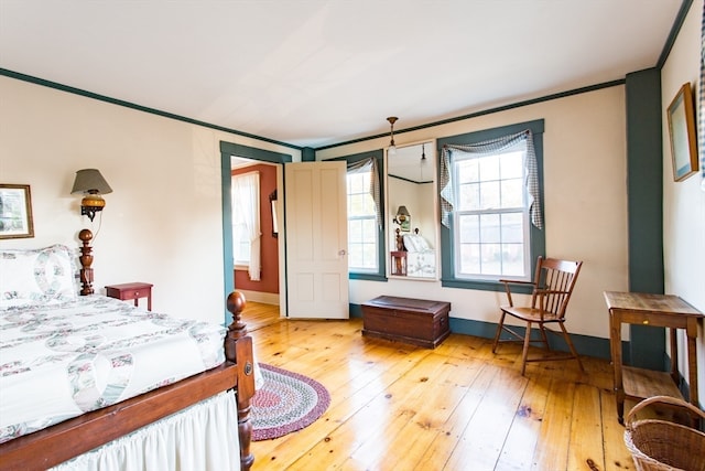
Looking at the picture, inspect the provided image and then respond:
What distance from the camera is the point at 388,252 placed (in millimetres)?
4418

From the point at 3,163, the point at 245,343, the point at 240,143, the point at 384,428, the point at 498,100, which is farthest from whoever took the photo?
the point at 240,143

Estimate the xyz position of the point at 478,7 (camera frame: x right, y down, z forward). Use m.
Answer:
(0.73, -1.31, 1.99)

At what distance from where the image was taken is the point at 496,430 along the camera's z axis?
2039 mm

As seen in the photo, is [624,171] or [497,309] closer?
[624,171]

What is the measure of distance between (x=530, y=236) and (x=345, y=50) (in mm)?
2488

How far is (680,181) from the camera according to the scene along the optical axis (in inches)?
88.2

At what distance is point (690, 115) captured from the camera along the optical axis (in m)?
1.89

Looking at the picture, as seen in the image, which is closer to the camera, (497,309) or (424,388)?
(424,388)

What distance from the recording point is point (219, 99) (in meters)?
3.25

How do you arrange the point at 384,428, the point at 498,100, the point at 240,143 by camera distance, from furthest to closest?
the point at 240,143 → the point at 498,100 → the point at 384,428

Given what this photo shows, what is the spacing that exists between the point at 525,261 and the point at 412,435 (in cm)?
224

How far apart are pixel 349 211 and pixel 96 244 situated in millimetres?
2884

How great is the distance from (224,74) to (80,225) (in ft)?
5.83

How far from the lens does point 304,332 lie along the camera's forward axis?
410cm

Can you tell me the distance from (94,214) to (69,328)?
5.44 feet

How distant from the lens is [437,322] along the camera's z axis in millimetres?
3561

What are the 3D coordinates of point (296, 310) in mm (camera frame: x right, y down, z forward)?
(-751, 1011, 4672)

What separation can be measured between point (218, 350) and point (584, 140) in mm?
3469

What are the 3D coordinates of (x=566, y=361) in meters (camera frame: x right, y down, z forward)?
(1.91, 1.12, 3.09)

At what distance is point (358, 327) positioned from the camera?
4.29 metres

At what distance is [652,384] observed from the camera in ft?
7.43

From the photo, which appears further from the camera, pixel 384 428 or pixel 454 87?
pixel 454 87
